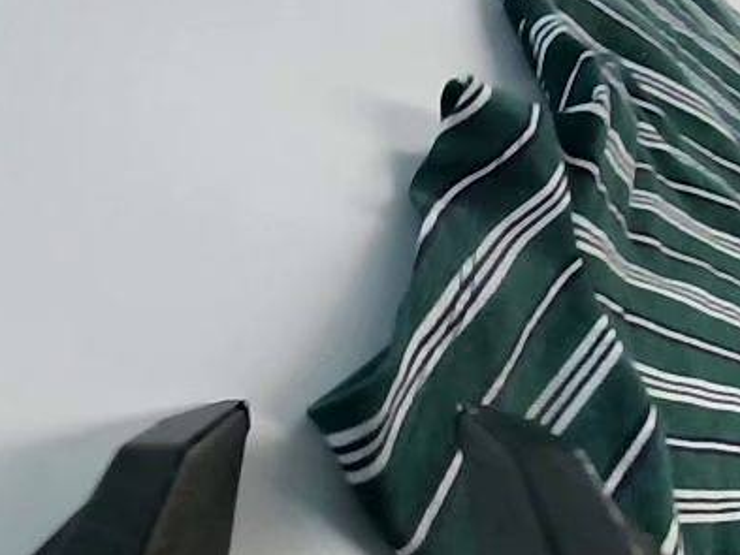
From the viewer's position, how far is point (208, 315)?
0.363ft

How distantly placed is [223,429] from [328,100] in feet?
0.351

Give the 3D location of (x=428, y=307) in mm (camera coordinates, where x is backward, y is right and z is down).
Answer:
(-122, 12, 7)

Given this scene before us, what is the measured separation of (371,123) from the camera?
167mm

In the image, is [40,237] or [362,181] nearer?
[40,237]

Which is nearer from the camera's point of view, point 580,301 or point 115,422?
point 115,422

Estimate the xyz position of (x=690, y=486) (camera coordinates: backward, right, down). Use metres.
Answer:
(-0.162, 0.091, 0.060)

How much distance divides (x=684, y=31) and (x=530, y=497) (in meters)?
0.357

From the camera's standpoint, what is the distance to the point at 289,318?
0.123 metres

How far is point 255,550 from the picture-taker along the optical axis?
9.5cm

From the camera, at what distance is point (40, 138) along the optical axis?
10.7cm

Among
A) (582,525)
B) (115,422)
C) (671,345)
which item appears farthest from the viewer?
(671,345)

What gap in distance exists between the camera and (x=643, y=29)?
0.310 m

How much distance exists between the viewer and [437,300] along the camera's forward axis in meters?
0.124

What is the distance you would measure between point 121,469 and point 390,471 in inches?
1.97

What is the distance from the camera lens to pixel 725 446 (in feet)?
0.591

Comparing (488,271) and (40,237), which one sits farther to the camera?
(488,271)

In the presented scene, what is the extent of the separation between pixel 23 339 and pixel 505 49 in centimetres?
19.3

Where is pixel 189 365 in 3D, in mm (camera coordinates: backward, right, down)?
(-104, -34, 17)

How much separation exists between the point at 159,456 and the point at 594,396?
4.24 inches

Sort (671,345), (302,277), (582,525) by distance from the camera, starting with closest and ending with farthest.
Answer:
(582,525) → (302,277) → (671,345)

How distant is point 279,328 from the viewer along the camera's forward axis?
0.121m

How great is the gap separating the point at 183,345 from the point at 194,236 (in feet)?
0.079
